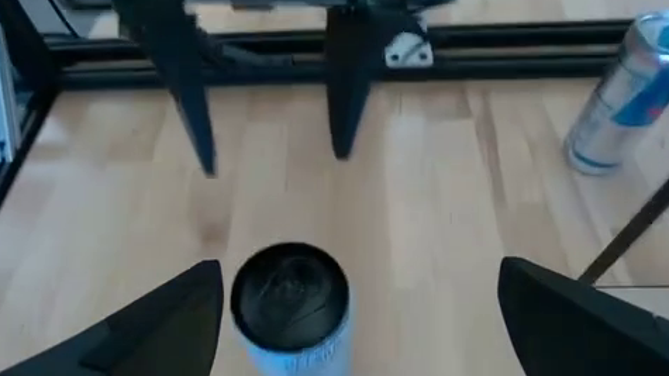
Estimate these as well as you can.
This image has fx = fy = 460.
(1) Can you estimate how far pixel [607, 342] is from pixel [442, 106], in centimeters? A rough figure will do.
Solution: 44 cm
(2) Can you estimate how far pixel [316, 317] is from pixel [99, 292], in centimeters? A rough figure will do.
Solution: 26 cm
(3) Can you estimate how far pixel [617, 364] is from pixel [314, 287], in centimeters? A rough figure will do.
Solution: 14 cm
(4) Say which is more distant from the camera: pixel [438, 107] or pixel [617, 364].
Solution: Pixel [438, 107]
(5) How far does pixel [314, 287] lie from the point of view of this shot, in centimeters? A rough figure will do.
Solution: 20 cm
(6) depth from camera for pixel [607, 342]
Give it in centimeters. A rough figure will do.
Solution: 7 cm
